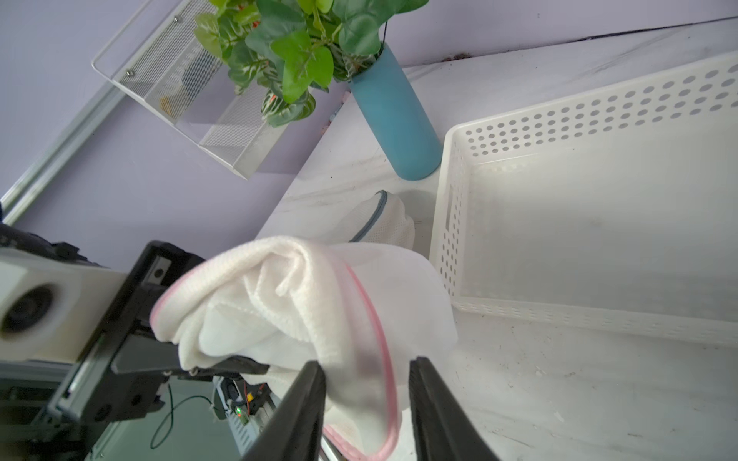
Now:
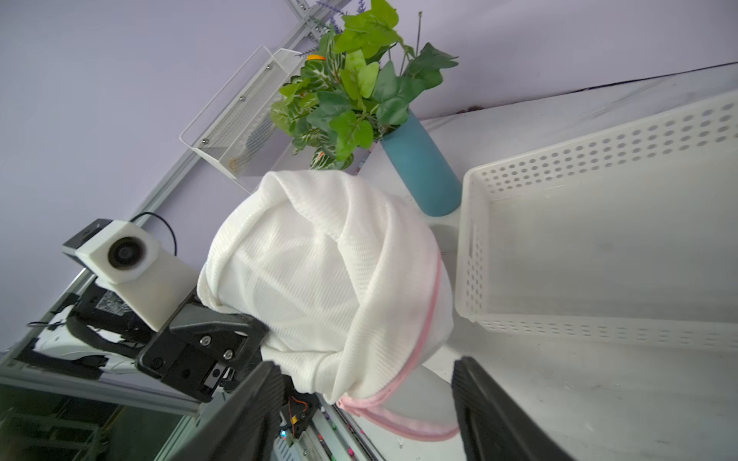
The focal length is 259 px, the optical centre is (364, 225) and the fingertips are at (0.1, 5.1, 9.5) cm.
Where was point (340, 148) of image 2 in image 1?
[289, 84]
